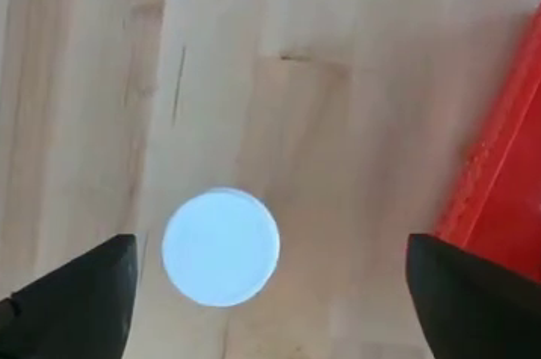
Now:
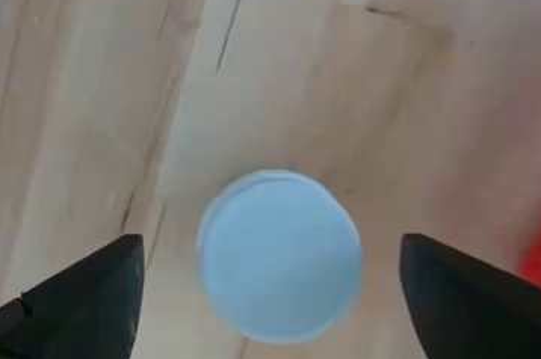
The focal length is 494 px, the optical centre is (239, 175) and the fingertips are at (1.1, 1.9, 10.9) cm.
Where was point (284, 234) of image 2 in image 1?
[222, 230]
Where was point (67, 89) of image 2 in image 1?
[59, 155]
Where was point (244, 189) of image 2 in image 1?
[191, 203]
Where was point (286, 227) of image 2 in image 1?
[222, 225]
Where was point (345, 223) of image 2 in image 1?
[268, 223]
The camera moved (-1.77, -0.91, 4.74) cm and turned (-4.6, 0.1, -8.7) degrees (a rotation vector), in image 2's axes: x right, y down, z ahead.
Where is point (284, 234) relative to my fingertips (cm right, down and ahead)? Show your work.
In image 1: (222, 230)
Lens distortion: small
Without the rotation = (222, 230) rotated by (4.6, -0.1, 8.7) degrees = (216, 187)
Shift in x = 216 - 284 = -68 px
Pixels from centre = 216 - 239 = -23 px
Depth = (focal length * move right - pixels from centre * move ahead) / shift = (494 * (-1.77) - (-23) * 4.74) / (-68) = (-874.38 - (-109.02)) / (-68) = -765.36 / (-68) = 11.3 cm
Right of the camera = (x - centre x) * depth / focal length = (284 - 239) * 11.3 / 494 = 1.0 cm
Down from the camera = (y - centre y) * depth / focal length = (234 - 175) * 11.3 / 494 = 1.3 cm
From the fingertips = (right, down, depth) - fingertips = (1.0, 1.3, 11.3) - (1.1, 1.9, 10.9) = (-0.1, -0.6, 0.4) cm
Is that point where the fingertips would close? yes
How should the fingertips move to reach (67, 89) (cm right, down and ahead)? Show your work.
In image 1: (59, 155)
Lens distortion: small
Without the rotation = (59, 155) rotated by (4.6, -0.1, 8.7) degrees = (65, 88)
Shift in x = 65 - 67 = -2 px, too small to triangulate
Depth: about 17.6 cm
Right of the camera = (x - centre x) * depth / focal length = (67 - 239) * 17.6 / 494 = -6.1 cm
Down from the camera = (y - centre y) * depth / focal length = (89 - 175) * 17.6 / 494 = -3.1 cm
From the fingertips = (right, down, depth) - fingertips = (-6.1, -3.1, 17.6) - (1.1, 1.9, 10.9) = (-7.2, -5.0, 6.7) cm
Is that point where the fingertips would close? no
